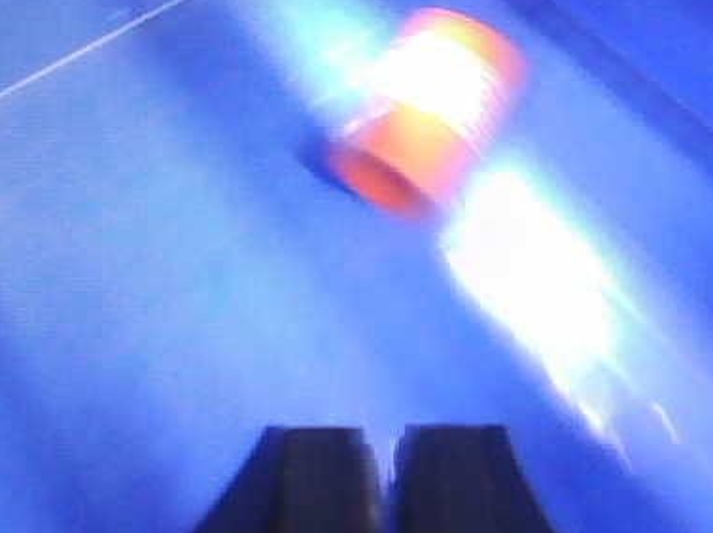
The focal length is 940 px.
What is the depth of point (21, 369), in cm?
39.4
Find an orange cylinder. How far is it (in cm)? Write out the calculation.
Position in the image: (447, 82)
Edges: (375, 81), (483, 147)
Size in the image = √((483 − 375)² + (147 − 81)²) = 127 px
Physical size ≈ 5.7 cm
Depth = focal length × physical size / size in the image = 940 × 5.7 / 127 = 42.2 cm
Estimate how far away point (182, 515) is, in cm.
35.4
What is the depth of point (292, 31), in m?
0.490
